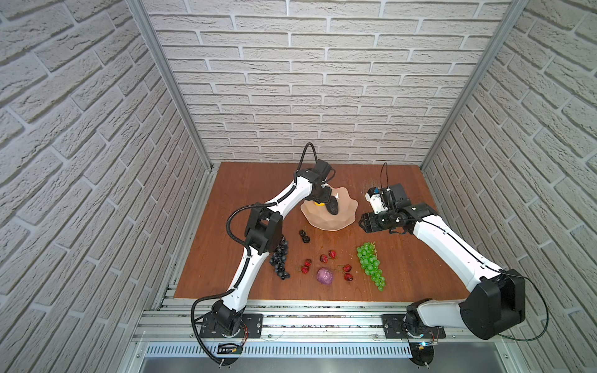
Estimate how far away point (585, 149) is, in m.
0.541
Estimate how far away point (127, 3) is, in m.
0.697
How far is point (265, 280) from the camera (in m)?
0.857
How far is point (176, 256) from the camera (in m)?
0.951
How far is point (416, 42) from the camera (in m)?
0.816
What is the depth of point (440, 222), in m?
0.550
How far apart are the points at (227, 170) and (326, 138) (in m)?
0.560
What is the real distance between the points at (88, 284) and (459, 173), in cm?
133.9
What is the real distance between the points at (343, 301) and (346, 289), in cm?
4.6
